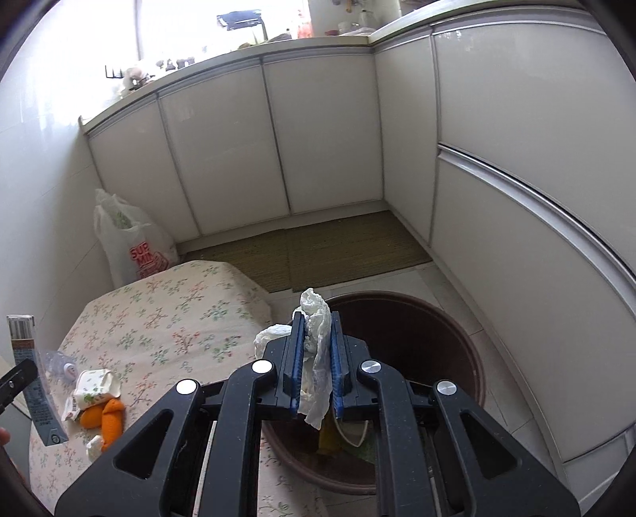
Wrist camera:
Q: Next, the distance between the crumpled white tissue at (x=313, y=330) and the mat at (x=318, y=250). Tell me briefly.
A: Best guess: 81.8 centimeters.
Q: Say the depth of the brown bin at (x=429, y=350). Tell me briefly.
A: That's 30.9 centimeters.
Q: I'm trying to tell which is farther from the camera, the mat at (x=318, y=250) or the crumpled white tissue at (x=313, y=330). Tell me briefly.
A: The mat is further.
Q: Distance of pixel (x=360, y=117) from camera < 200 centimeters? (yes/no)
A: yes
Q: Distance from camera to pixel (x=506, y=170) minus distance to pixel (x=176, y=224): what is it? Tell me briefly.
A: Roughly -59.6 centimeters.
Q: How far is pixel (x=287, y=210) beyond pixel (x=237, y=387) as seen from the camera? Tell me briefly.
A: I'd say 92.6 centimeters.
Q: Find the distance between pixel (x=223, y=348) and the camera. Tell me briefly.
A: I'd say 32.1 centimeters.
